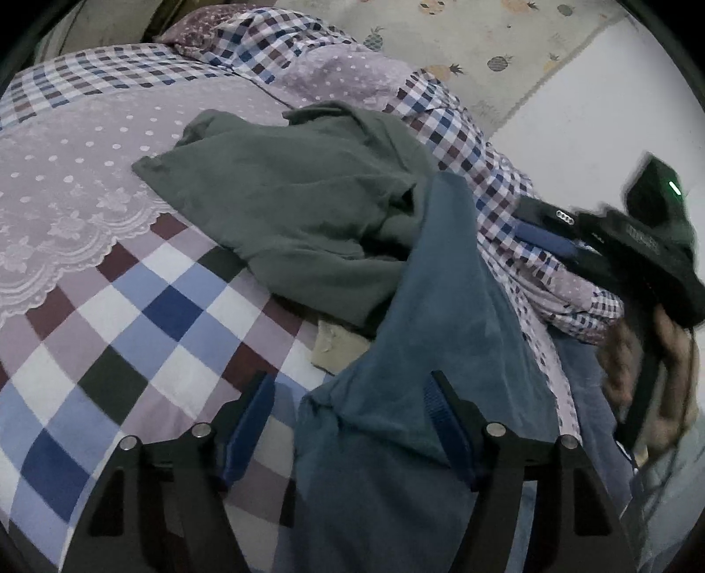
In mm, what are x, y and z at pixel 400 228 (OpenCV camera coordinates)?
(34, -50, 166)

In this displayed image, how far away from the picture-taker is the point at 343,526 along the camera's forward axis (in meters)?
0.093

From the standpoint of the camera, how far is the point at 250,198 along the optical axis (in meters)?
0.144

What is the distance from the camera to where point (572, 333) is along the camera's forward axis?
763mm

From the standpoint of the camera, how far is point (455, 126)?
0.465 m

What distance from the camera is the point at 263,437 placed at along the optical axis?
0.105m

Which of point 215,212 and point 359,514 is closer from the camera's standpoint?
point 359,514

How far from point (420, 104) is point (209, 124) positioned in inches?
18.43

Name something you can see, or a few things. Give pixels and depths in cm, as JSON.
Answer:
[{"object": "bed", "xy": [131, 308], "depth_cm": 9.5}, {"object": "blue garment", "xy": [440, 308], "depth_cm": 15.9}, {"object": "grey-green garment", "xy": [287, 198], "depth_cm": 14.2}, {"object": "small beige cloth", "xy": [334, 347], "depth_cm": 15.3}]

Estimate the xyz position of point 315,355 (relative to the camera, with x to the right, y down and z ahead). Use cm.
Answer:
(-1.8, 2.7, 14.6)

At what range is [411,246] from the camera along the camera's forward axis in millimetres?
165

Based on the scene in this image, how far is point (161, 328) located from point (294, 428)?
0.077 meters

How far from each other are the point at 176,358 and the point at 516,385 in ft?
0.918

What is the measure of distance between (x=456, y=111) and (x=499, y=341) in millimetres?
608

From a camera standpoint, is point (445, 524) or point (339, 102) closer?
point (445, 524)

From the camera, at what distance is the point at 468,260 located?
6.86 inches

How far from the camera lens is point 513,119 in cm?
71.7
